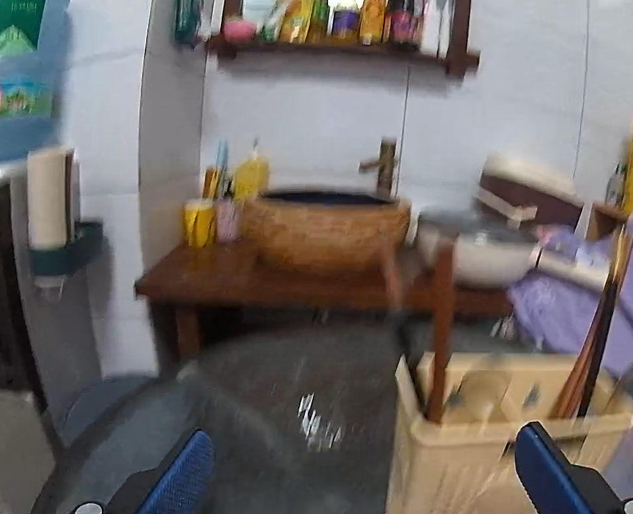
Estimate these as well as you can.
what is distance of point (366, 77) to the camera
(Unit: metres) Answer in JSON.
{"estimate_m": 1.092}
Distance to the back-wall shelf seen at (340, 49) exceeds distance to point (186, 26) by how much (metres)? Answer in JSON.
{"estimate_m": 0.213}
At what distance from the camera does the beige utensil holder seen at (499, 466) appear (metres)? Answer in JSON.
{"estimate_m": 0.175}
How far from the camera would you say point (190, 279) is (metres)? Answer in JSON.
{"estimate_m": 0.810}
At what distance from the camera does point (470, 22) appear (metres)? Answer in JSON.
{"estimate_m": 1.022}
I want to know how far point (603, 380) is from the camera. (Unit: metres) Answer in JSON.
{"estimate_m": 0.208}
